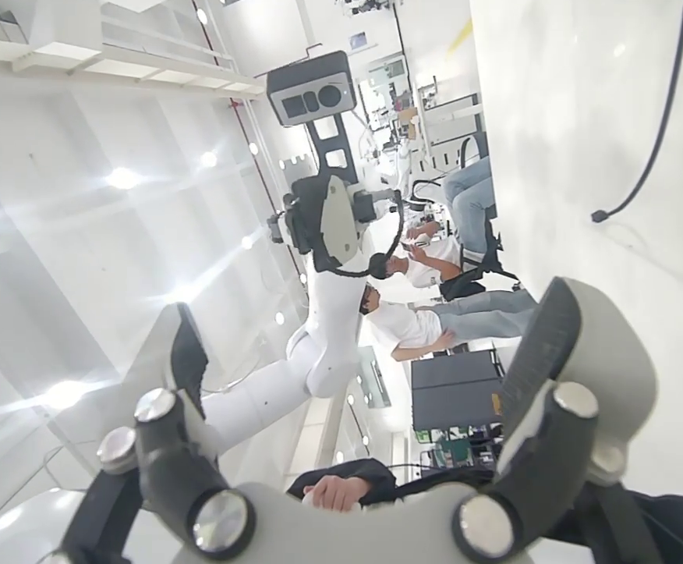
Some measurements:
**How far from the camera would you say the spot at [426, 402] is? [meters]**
About 4.727 meters from the camera.

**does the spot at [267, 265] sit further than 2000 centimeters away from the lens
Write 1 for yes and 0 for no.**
0

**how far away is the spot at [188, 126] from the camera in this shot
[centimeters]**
Roughly 585.4 centimeters.

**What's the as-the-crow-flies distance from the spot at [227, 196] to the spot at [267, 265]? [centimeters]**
~149.5 centimeters

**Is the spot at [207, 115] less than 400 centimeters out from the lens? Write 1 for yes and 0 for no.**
0

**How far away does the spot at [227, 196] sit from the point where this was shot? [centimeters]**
The spot at [227, 196] sits about 635.3 centimeters away.

